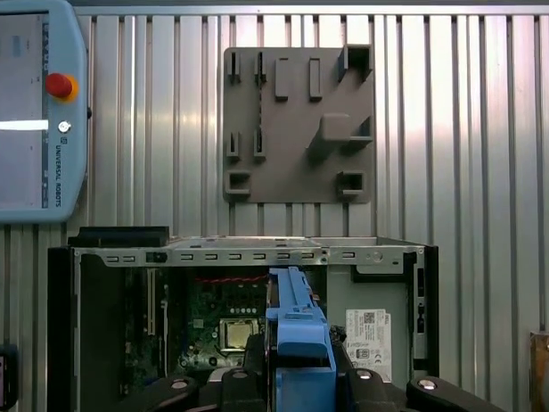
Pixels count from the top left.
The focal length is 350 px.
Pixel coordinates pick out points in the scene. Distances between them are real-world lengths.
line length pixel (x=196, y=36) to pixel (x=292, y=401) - 50.1cm.
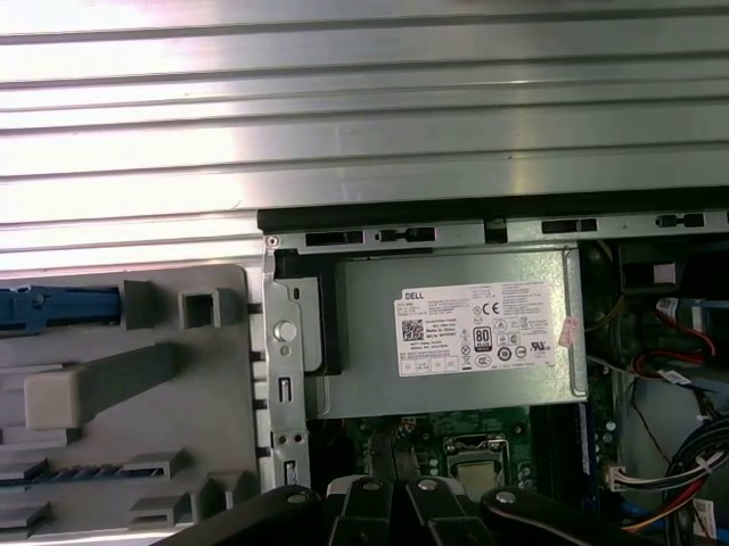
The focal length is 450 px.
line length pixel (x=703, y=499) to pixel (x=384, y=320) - 34.0cm.
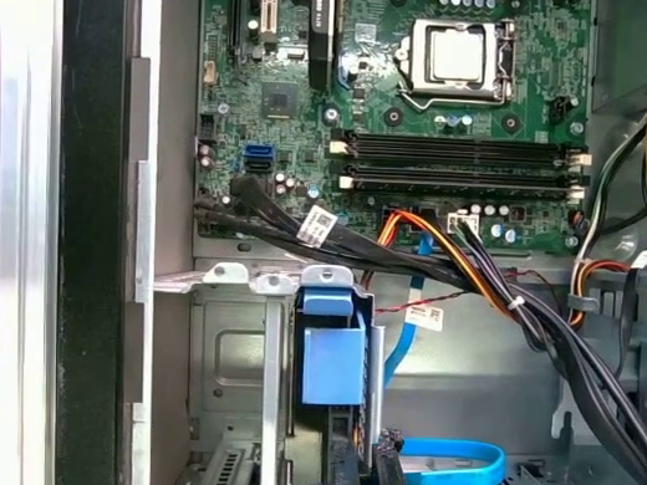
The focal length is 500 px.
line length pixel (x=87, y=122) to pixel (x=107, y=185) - 1.9cm.
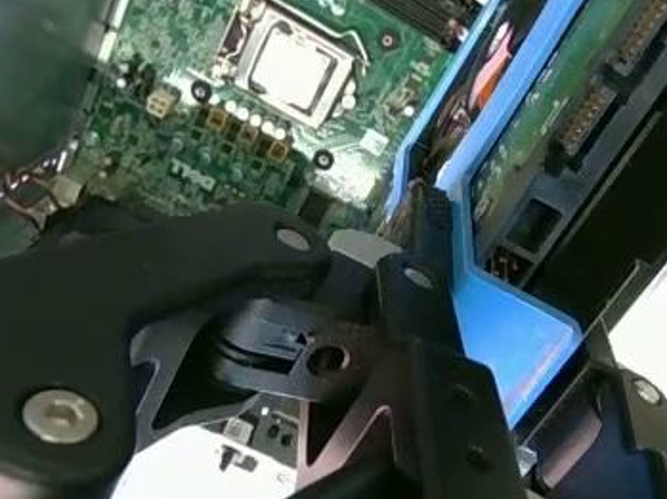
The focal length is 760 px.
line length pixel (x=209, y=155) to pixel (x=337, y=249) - 32.1cm.
